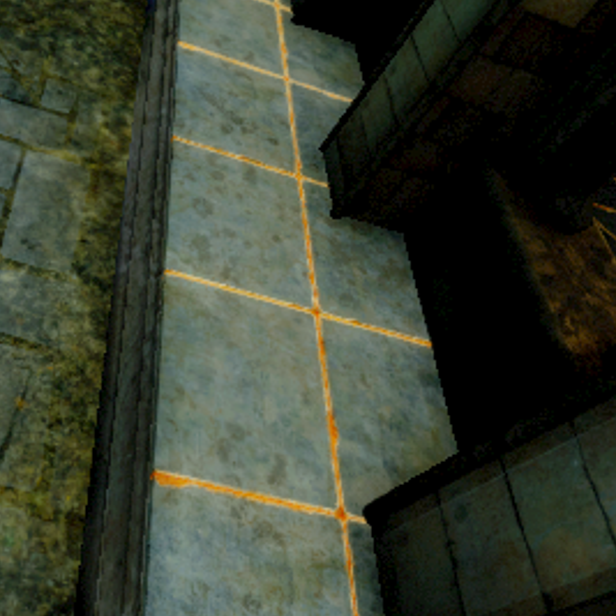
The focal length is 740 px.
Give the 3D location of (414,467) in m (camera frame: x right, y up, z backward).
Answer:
(0.48, -0.75, -4.23)

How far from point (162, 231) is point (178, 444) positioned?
51.3 inches

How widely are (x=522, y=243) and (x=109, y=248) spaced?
2.28 meters

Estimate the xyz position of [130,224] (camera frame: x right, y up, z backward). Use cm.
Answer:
(-110, 51, -447)

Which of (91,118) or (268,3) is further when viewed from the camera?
(268,3)

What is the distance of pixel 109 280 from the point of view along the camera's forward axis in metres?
4.21

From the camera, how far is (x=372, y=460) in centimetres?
411

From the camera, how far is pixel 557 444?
3169mm

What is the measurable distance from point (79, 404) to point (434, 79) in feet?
8.59

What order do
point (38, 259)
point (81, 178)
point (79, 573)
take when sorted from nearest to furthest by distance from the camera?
point (79, 573)
point (38, 259)
point (81, 178)

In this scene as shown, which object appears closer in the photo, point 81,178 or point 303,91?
point 81,178

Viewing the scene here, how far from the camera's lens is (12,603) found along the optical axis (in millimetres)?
3138

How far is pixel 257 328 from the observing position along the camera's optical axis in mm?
4188

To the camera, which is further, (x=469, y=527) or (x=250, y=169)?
(x=250, y=169)

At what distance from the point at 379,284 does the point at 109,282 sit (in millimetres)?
1705

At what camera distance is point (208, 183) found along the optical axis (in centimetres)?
464

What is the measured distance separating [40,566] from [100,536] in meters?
0.28

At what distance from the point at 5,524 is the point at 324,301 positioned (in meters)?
2.14

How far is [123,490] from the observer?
139 inches

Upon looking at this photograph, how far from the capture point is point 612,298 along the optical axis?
4.35 meters

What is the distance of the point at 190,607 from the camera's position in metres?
3.23

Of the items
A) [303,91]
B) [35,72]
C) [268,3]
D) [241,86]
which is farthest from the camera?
[268,3]

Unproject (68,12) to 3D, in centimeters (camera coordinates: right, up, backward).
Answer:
(-190, 235, -538)
